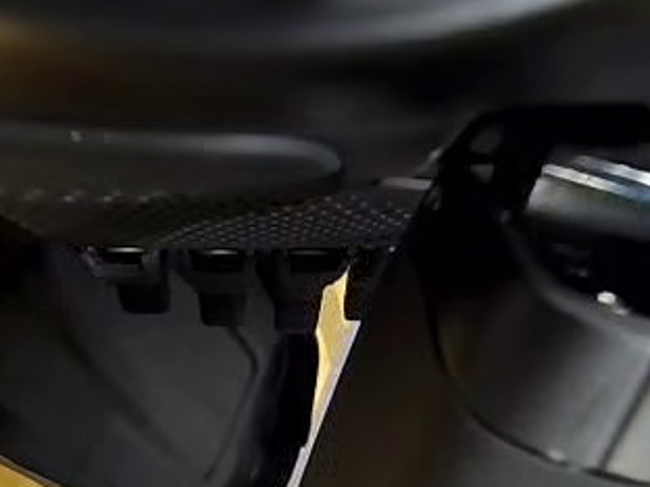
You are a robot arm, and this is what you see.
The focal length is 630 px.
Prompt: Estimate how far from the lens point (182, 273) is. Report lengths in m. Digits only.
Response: 0.118

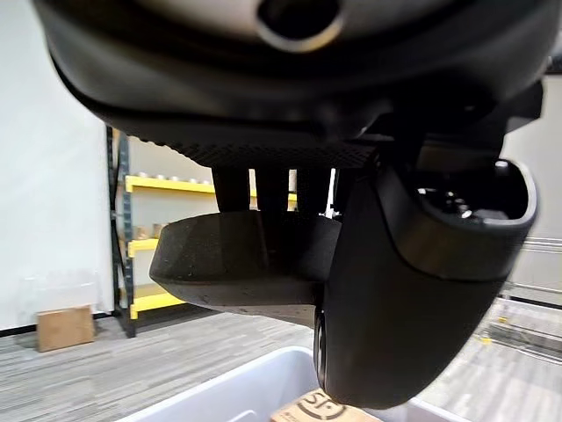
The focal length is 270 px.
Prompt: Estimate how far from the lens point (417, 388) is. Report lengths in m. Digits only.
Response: 0.087

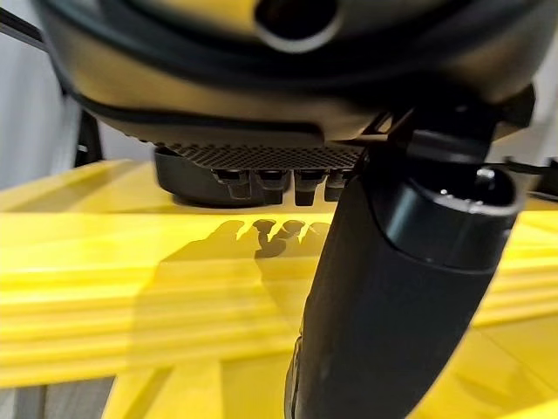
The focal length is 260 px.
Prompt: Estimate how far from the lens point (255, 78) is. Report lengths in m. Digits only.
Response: 0.054

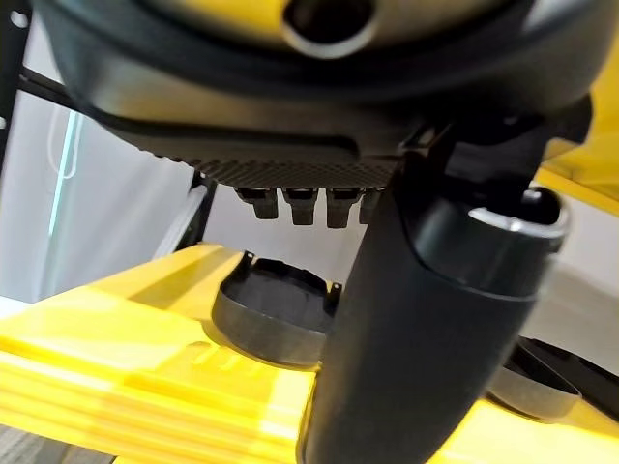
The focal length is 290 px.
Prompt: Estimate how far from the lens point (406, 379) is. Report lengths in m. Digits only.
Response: 0.073

